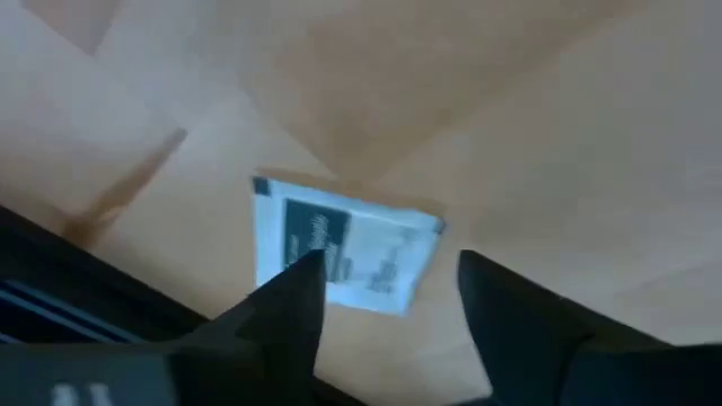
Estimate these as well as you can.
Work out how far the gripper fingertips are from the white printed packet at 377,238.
About 11 millimeters

